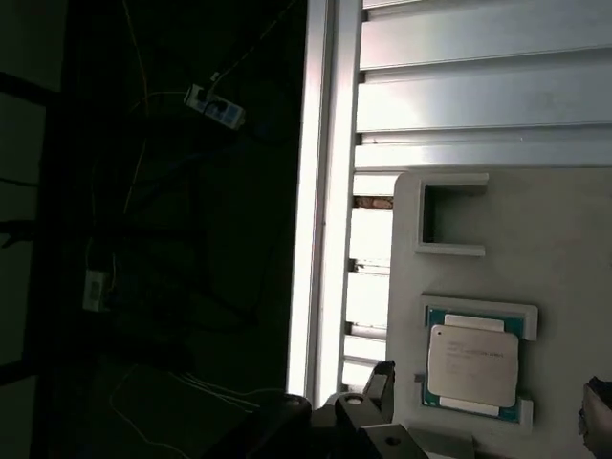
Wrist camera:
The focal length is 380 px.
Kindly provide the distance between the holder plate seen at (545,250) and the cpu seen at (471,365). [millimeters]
69 mm.

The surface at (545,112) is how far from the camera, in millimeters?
197 mm.

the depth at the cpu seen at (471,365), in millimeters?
192 mm.

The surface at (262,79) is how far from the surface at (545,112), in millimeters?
1069 mm.

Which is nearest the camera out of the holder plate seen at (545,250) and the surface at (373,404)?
The surface at (373,404).

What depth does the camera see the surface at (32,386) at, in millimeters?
1372 mm.

